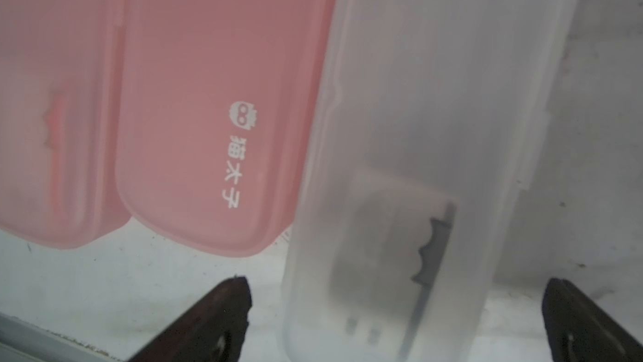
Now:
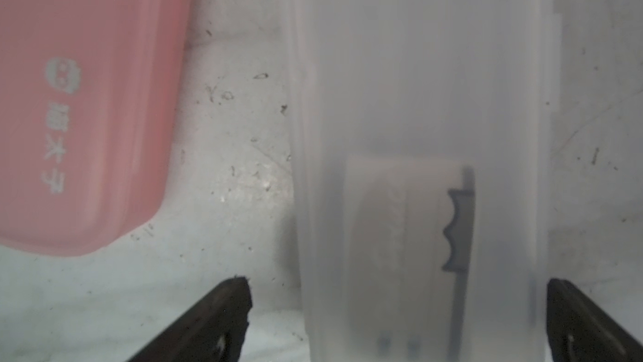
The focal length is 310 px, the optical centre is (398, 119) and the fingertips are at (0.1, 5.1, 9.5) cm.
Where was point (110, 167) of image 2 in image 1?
[273, 188]
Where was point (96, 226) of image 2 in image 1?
[259, 234]
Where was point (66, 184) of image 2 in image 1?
[240, 201]
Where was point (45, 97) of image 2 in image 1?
[229, 132]
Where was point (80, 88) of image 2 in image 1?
[255, 126]
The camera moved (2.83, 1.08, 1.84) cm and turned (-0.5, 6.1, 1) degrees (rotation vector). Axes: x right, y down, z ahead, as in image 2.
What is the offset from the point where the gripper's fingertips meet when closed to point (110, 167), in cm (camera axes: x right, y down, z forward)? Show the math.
Match in image 1: (273, 188)
Lens distortion: small
With the camera's turn undone = (273, 188) rotated by (0.5, -6.1, -1) degrees = (234, 191)
Parallax in x = 234 - 110 = 124 px
Pixels from centre = 234 - 398 = -164 px
Depth = (focal length * move right - pixels from centre * move ahead) / parallax = (310 * 2.83 - (-164) * 1.84) / 124 = (877.3 - (-301.76)) / 124 = 1179.06 / 124 = 9.5 cm
Right of the camera = (x - centre x) * depth / focal length = (110 - 398) * 9.5 / 310 = -8.8 cm
Down from the camera = (y - centre y) * depth / focal length = (167 - 119) * 9.5 / 310 = 1.5 cm
Offset = (right, down, depth) - fingertips = (-8.8, 1.5, 9.5) - (0.1, 5.1, 9.5) = (-8.9, -3.6, 0.0) cm
Would closing now pinch that exact spot? no
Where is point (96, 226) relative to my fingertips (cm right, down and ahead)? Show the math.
Match in image 1: (259, 234)
Lens distortion: small
With the camera's turn undone = (259, 234) rotated by (0.5, -6.1, -1) degrees = (220, 240)
Parallax in x = 220 - 96 = 124 px
Pixels from centre = 220 - 398 = -178 px
Depth = (focal length * move right - pixels from centre * move ahead) / parallax = (310 * 2.83 - (-178) * 1.84) / 124 = (877.3 - (-327.52)) / 124 = 1204.82 / 124 = 9.7 cm
Right of the camera ≈ -9.4 cm
Down from the camera ≈ 3.1 cm
Offset = (right, down, depth) - fingertips = (-9.4, 3.1, 9.7) - (0.1, 5.1, 9.5) = (-9.5, -2.0, 0.2) cm
Would closing now pinch that exact spot? no
